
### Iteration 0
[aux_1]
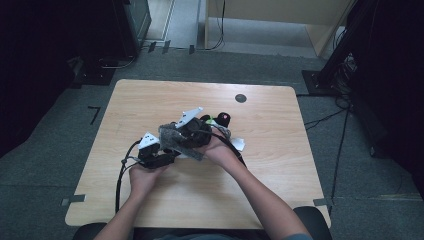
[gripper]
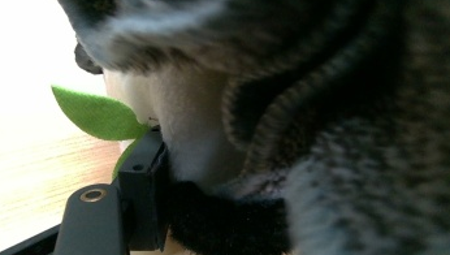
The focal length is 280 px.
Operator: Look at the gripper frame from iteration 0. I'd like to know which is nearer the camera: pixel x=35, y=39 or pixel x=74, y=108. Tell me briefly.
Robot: Pixel x=74, y=108 is nearer.
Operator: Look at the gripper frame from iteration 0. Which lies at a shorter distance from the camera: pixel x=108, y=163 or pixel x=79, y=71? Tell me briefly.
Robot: Going with pixel x=108, y=163.

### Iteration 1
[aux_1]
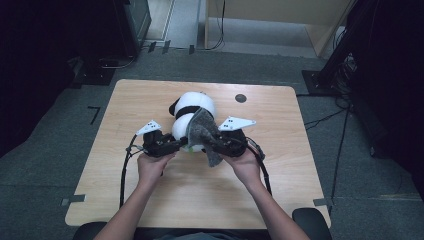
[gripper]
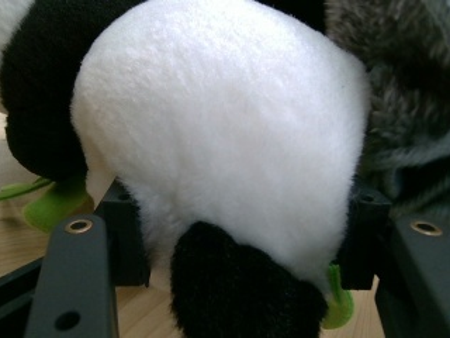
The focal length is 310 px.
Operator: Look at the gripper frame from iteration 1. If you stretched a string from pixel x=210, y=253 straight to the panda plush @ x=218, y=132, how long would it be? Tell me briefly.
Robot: About 2.9 centimeters.
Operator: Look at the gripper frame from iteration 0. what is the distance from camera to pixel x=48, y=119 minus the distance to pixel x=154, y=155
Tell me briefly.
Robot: It's 6.9 centimeters farther away.
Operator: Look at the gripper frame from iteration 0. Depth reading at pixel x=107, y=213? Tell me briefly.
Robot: Somewhere near 7.0 centimeters.
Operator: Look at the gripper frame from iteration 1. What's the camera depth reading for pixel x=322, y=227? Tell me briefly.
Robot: Approximately 7.7 centimeters.
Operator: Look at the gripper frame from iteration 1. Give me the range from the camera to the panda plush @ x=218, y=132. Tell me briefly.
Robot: Its depth is about 7.4 centimeters.
